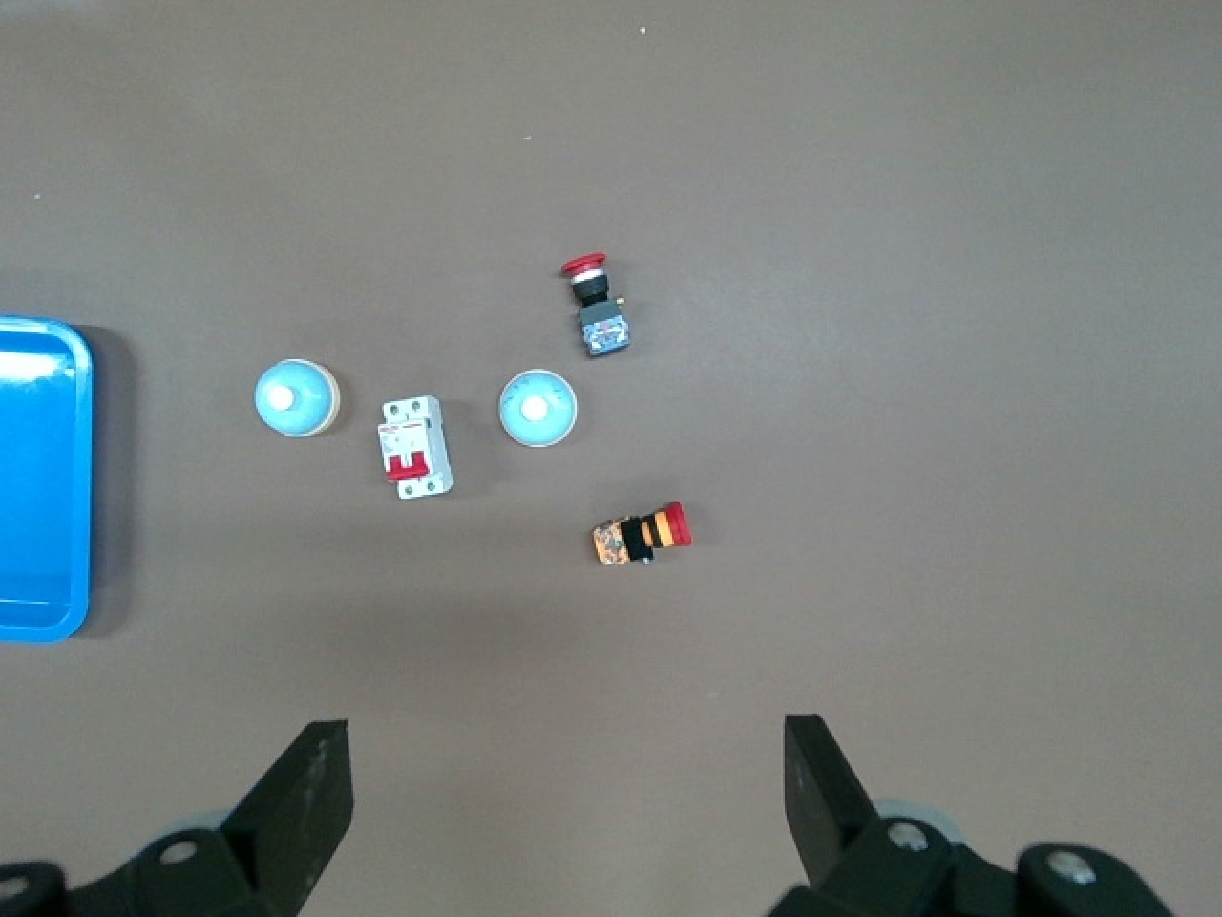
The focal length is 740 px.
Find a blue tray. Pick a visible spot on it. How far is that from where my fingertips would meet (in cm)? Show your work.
Where the fingertips would meet: pixel (566, 730), depth ≈ 16.4 cm
Blue tray: pixel (44, 354), depth ≈ 60.7 cm
Ahead = object depth - fingertip depth = 60.7 - 16.4 = 44.3 cm
Right of the fingertips ≈ -46.3 cm
Down from the fingertips ≈ -14.9 cm
Total distance = √(ahead² + right² + down²) = √(44.3² + (-46.3)² + (-14.9)²) = 65.8 cm
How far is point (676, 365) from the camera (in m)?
0.620
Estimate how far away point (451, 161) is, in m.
0.605
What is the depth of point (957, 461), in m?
0.629
